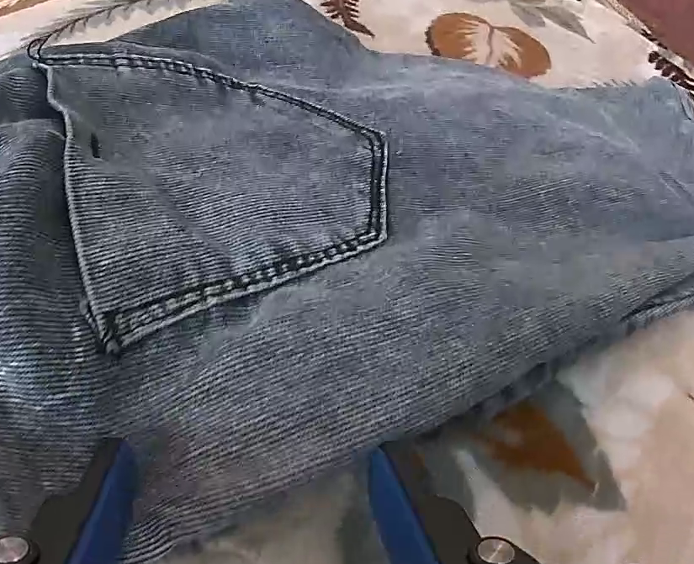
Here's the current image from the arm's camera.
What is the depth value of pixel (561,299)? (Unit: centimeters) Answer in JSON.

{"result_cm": 17.0}

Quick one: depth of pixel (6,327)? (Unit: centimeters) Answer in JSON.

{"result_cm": 10.3}

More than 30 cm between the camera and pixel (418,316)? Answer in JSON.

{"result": false}

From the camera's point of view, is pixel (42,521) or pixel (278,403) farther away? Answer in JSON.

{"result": "pixel (278,403)"}

